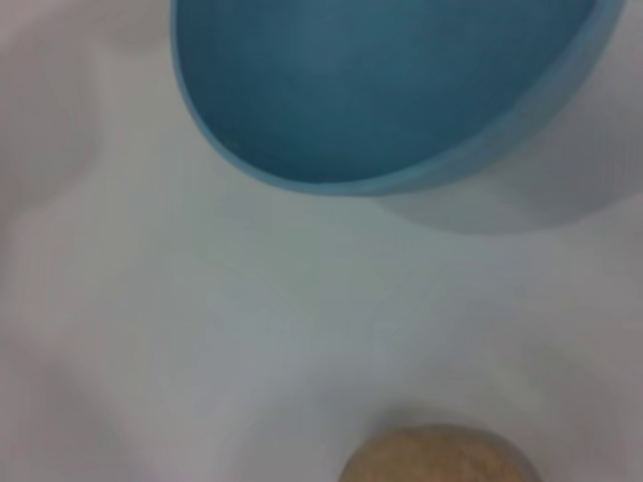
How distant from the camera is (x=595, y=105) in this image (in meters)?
0.219

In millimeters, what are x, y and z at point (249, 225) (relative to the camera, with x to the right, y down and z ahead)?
(-34, -7, 264)

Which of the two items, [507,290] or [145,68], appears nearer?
[507,290]

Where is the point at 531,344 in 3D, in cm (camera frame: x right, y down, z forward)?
(6.8, 3.4, 20.6)

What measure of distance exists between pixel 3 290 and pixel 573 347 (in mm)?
270

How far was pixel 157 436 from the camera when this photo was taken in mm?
254

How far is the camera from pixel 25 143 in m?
0.337

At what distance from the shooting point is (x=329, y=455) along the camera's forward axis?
223mm

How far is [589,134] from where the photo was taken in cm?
21.7

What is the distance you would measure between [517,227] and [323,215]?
7.7cm

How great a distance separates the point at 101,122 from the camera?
318 millimetres

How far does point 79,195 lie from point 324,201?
5.36 inches

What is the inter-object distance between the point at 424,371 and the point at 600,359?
57 mm

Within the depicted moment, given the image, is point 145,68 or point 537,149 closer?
point 537,149

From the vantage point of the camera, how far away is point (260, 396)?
0.240 metres

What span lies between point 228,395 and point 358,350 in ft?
0.189

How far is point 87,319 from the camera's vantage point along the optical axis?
11.25 inches

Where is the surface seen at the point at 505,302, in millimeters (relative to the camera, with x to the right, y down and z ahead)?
(62, 21, 213)

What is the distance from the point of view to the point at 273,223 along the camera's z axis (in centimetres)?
26.0

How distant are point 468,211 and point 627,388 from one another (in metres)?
0.079
